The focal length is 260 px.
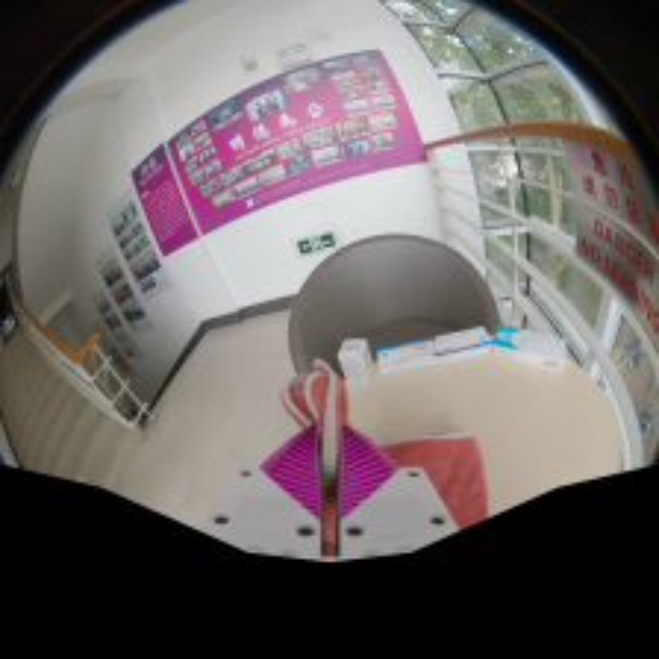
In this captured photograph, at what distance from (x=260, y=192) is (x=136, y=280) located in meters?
2.173

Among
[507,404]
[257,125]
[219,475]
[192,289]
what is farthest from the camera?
[192,289]

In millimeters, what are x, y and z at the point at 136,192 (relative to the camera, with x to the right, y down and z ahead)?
(-2215, -1558, 1965)

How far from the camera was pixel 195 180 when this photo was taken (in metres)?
1.906

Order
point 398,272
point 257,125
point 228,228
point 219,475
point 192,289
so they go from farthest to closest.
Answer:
point 192,289
point 228,228
point 257,125
point 219,475
point 398,272

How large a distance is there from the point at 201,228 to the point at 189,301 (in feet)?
3.118

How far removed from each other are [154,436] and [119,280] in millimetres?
2484

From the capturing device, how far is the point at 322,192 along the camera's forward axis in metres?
1.924

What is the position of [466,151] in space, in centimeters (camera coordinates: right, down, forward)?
(110.1, -143.0, 147.1)

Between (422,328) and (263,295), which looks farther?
(263,295)

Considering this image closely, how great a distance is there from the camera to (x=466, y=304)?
2.963ft

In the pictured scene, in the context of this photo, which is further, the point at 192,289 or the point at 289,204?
the point at 192,289

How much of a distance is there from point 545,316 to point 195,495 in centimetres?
309.7

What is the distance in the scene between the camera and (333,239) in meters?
2.162

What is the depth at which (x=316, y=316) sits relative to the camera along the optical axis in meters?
1.038

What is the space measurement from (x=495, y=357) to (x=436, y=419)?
0.169 meters

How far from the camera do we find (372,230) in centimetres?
206.3

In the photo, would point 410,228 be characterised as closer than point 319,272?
No

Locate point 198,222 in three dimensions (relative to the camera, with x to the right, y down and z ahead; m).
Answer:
(-1.314, -1.066, 2.176)

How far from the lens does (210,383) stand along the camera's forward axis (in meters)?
2.039

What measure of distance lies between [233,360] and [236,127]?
2112mm

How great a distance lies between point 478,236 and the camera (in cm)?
182.7

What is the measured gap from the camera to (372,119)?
147.0cm
